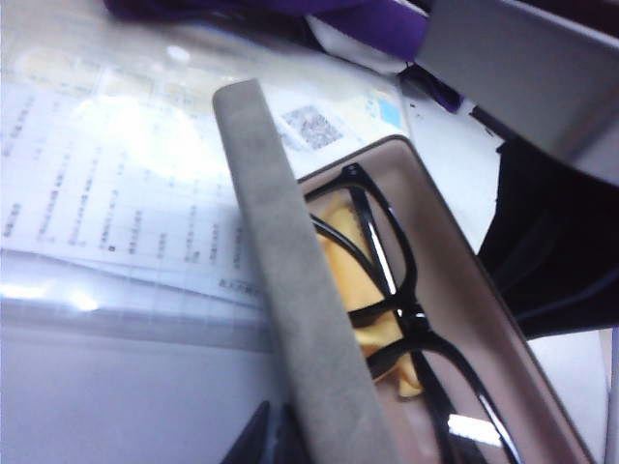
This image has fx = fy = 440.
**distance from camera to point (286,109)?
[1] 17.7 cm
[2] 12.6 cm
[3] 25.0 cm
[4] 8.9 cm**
3

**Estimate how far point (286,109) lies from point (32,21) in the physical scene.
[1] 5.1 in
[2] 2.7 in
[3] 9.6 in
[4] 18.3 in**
1

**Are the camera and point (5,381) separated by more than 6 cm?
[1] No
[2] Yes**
2

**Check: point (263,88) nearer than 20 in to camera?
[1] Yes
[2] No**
1

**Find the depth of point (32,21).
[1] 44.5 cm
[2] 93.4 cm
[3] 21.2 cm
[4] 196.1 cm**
3

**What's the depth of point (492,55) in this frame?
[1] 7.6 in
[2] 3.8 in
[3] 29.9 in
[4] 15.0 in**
2

